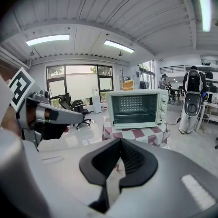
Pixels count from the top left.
From the lens, the oven at x=139, y=108 is about 2.1 ft away.
The camera's distance to the point at x=95, y=59 is greater than its distance to the point at x=143, y=140 by 7.8 ft.
Seen from the camera, the point at x=78, y=55 lies at a depth of 7.6 ft.
The point at x=103, y=82 is at a depth of 11.7 ft.
The distance between the lens and the point at x=165, y=99 is 1.0 ft.
Looking through the camera, the point at x=95, y=116 is about 9.3 ft away.
The point at x=153, y=56 sits 7.0 ft from the camera.
Between the oven at x=139, y=108 and the point at x=143, y=140, the distance is 1.3 ft.
